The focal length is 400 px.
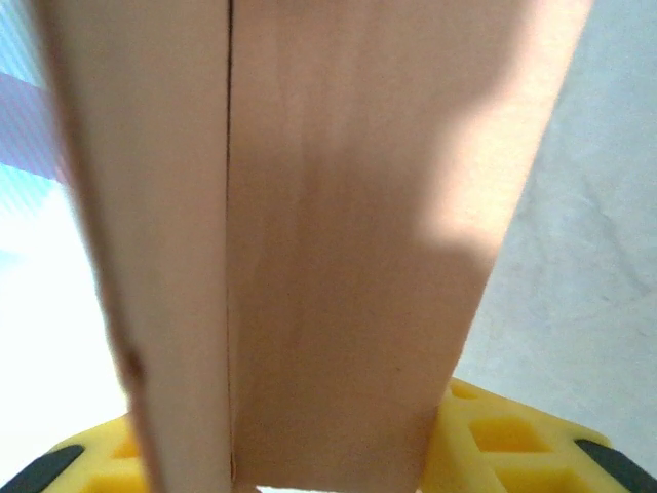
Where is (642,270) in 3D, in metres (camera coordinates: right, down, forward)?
(0.130, 0.009, 0.162)

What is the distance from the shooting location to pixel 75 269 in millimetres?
458

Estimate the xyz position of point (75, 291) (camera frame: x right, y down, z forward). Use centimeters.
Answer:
(-28.5, 5.0, 46.1)

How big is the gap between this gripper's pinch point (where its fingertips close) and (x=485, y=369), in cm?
14.6

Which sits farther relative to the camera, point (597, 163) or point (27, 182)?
point (27, 182)

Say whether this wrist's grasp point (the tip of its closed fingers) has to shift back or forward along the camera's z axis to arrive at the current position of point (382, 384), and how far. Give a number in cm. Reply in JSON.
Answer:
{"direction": "back", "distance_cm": 2.1}

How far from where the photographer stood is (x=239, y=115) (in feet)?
0.185

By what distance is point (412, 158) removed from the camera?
5.7 centimetres

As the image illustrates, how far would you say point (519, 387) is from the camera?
7.50 inches

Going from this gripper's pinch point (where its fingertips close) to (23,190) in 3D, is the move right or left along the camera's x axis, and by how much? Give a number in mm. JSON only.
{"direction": "left", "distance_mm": 321}

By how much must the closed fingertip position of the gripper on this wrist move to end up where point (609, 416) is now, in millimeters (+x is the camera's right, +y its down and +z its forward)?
(112, 31, 64)

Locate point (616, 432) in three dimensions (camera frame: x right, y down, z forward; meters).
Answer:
(0.113, 0.071, 0.153)

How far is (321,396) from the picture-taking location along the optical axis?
0.074 m

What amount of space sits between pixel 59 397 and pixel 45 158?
0.910ft

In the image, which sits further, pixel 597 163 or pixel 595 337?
pixel 597 163

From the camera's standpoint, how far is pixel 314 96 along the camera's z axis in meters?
0.055

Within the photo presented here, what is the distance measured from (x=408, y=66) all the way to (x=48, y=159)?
492mm

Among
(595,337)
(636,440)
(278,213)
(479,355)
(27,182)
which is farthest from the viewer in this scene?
(27,182)

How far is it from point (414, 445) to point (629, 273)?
0.491 feet

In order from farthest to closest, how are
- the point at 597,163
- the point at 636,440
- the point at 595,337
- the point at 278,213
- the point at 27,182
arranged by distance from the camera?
the point at 27,182, the point at 597,163, the point at 595,337, the point at 636,440, the point at 278,213

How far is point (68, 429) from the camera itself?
482 mm

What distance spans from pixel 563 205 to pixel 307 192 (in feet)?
0.609

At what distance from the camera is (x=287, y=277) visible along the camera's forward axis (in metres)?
0.066

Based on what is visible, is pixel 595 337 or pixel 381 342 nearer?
pixel 381 342

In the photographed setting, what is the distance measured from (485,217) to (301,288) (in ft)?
0.100

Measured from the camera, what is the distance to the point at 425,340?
0.224ft
